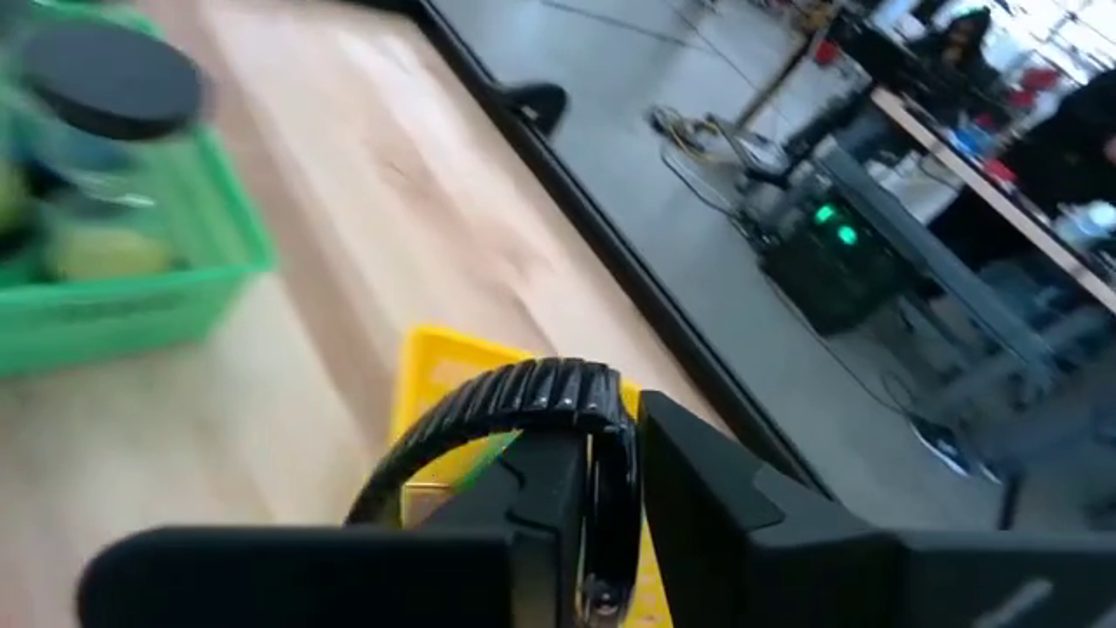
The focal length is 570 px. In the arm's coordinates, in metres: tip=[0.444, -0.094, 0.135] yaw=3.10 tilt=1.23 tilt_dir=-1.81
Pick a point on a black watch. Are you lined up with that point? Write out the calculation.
Black watch: pixel (555, 393)
Going straight down, the gripper lands at: (613, 411)
Offset right in the picture: about -0.017 m
Offset up in the picture: about -0.008 m, ignoring height (the point only appears above the landing spot because of the viewpoint)
Picture right, in the arm's axes = (cos(yaw), sin(yaw)) = (cos(3.10), sin(3.10)) = (-0.999, 0.042)
Picture up, in the arm's axes = (-sin(yaw), cos(yaw)) = (-0.042, -0.999)
Move = offset right * picture right + offset up * picture up = -0.017 * (-0.999, 0.042) + (-0.008) * (-0.042, -0.999) = (0.017, 0.007) m
Goal = tip + move = (0.444, -0.094) + (0.017, 0.007) = (0.461, -0.087) m
Distance to move = sqrt(0.017^2 + 0.007^2) = 0.018 m
Lined up (within 0.02 m)? 0.018 < 0.02, so yes
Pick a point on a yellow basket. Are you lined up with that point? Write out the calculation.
Yellow basket: pixel (447, 356)
Going straight down, the gripper lands at: (613, 411)
Offset right in the picture: about -0.010 m
Offset up in the picture: about 0.089 m
Picture right, in the arm's axes = (cos(yaw), sin(yaw)) = (cos(3.10), sin(3.10)) = (-0.999, 0.042)
Picture up, in the arm's axes = (-sin(yaw), cos(yaw)) = (-0.042, -0.999)
Move = offset right * picture right + offset up * picture up = -0.010 * (-0.999, 0.042) + 0.089 * (-0.042, -0.999) = (0.006, -0.089) m
Goal = tip + move = (0.444, -0.094) + (0.006, -0.089) = (0.450, -0.183) m
Distance to move = sqrt(0.006^2 + (-0.089)^2) = 0.089 m
Lined up (within 0.02 m)? 0.089 >= 0.02, so no
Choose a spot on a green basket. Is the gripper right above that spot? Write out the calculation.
Green basket: pixel (72, 323)
Going straight down, the gripper lands at: (613, 411)
Offset right in the picture: about -0.131 m
Offset up in the picture: about 0.066 m
Picture right, in the arm's axes = (cos(yaw), sin(yaw)) = (cos(3.10), sin(3.10)) = (-0.999, 0.042)
Picture up, in the arm's axes = (-sin(yaw), cos(yaw)) = (-0.042, -0.999)
Move = offset right * picture right + offset up * picture up = -0.131 * (-0.999, 0.042) + 0.066 * (-0.042, -0.999) = (0.128, -0.071) m
Goal = tip + move = (0.444, -0.094) + (0.128, -0.071) = (0.572, -0.165) m
Distance to move = sqrt(0.128^2 + (-0.071)^2) = 0.146 m
Lined up (within 0.02 m)? 0.146 >= 0.02, so no
